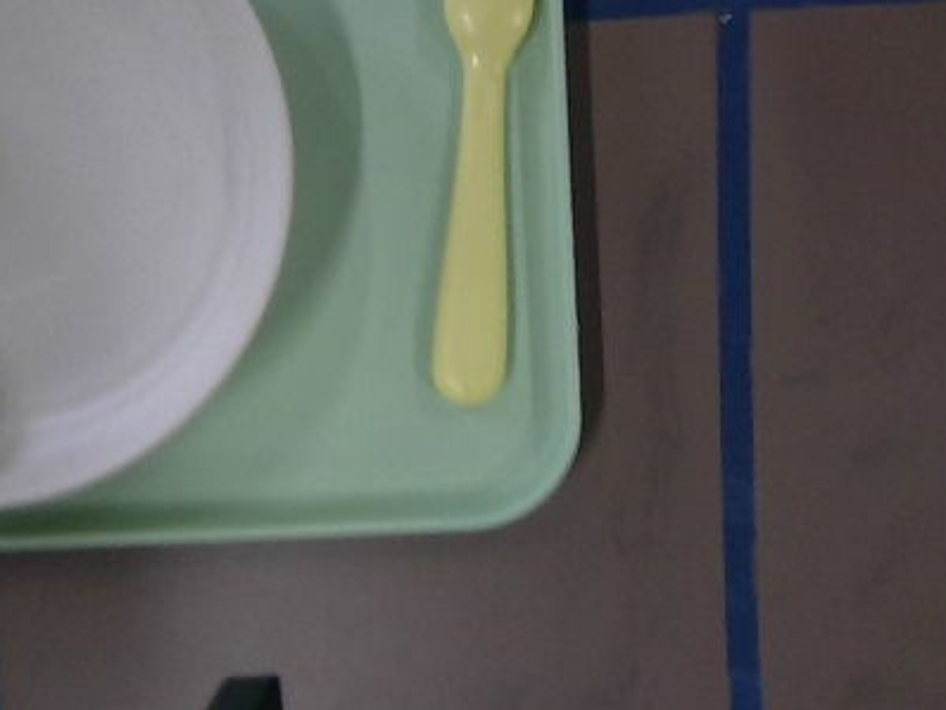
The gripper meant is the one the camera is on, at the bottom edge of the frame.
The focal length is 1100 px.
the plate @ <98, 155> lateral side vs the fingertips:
left
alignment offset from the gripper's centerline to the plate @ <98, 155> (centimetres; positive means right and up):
[-14.5, 8.3]
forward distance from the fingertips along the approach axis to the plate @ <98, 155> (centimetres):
18.3
